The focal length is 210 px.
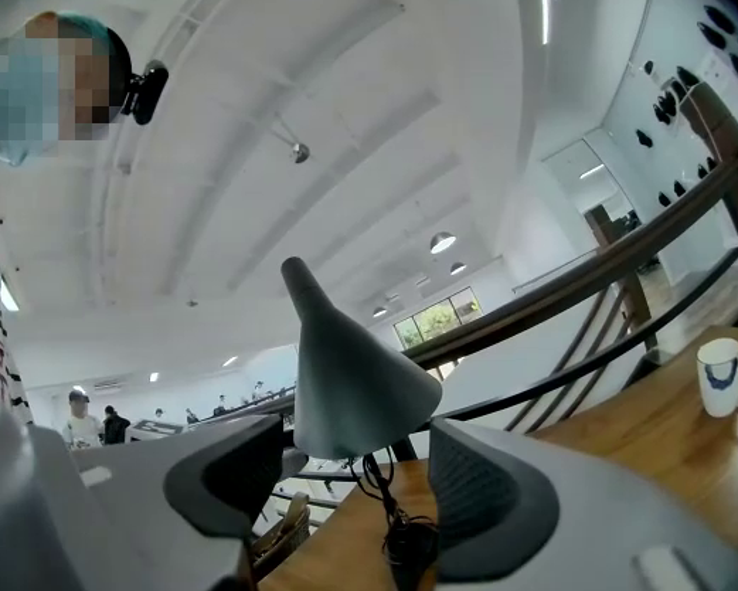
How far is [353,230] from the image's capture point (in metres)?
5.000

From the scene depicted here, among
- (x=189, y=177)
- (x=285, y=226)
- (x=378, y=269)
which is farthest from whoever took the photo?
(x=378, y=269)

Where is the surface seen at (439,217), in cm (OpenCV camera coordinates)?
(193.0, -213.0, 563.7)

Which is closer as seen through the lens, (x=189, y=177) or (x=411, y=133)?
(x=189, y=177)

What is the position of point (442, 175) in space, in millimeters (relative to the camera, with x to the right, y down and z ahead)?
(1598, -2598, 4276)

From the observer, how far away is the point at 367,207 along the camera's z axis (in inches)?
177.54

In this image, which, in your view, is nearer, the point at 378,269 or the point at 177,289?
the point at 177,289

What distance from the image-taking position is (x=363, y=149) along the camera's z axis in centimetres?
320.2

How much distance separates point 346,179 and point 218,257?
2911 millimetres

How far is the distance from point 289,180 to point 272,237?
133.2 cm

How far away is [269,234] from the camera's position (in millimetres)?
3959

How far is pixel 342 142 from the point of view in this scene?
9.600 ft

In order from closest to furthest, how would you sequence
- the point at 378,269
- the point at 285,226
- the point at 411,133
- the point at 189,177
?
the point at 189,177 < the point at 411,133 < the point at 285,226 < the point at 378,269

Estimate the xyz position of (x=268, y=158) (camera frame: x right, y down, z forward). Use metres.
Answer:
(-1.379, -1.989, 2.612)

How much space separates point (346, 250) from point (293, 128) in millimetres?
3215

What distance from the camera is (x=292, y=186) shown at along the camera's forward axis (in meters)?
3.249

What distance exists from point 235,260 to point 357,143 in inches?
128.64

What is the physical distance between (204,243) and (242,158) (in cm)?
180.0

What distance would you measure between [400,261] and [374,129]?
13.865 feet

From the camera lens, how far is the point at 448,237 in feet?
13.182

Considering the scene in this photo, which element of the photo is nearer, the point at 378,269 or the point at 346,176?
the point at 346,176

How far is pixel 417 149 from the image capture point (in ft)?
11.707

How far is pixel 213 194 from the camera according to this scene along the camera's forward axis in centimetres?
260.6
